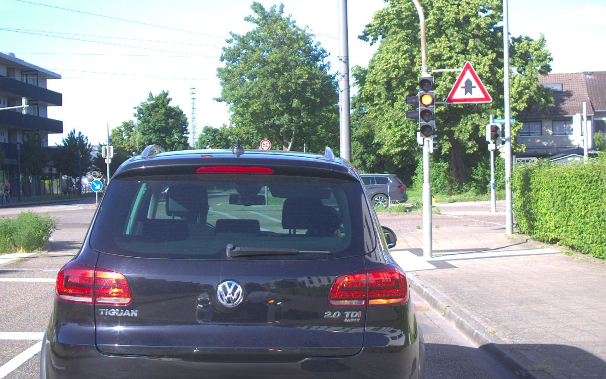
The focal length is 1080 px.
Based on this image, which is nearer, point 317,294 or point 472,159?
point 317,294

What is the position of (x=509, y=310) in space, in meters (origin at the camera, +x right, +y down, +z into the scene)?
(2.24, 1.33, 11.56)

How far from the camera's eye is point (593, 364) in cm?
832

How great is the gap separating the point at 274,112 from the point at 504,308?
5640cm

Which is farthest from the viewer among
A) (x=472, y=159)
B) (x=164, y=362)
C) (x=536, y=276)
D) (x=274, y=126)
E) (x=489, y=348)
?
(x=274, y=126)

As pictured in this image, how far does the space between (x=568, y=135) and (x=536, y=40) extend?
22038 mm

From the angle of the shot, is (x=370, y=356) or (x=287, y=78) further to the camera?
(x=287, y=78)

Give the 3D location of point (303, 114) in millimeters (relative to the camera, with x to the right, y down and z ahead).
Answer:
(141, -4406, 67639)

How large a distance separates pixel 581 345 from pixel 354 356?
5.06m

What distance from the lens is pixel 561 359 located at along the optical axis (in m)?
8.53

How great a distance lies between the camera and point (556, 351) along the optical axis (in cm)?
894

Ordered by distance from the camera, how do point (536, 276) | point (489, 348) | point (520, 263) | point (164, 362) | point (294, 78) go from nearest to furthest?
point (164, 362) < point (489, 348) < point (536, 276) < point (520, 263) < point (294, 78)

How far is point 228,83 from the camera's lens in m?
69.9

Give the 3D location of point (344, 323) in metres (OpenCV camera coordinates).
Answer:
(0.19, 0.60, 4.74)

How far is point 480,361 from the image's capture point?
9.35 meters

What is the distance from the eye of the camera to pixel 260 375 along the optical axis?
473 centimetres

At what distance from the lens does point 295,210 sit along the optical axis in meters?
4.76

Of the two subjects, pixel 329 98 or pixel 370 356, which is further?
pixel 329 98

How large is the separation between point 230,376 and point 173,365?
0.27 meters

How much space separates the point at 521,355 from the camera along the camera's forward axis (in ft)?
28.9

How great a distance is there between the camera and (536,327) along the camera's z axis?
10.3m

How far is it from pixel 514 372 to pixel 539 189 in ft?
43.9

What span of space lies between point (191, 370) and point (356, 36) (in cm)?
4773
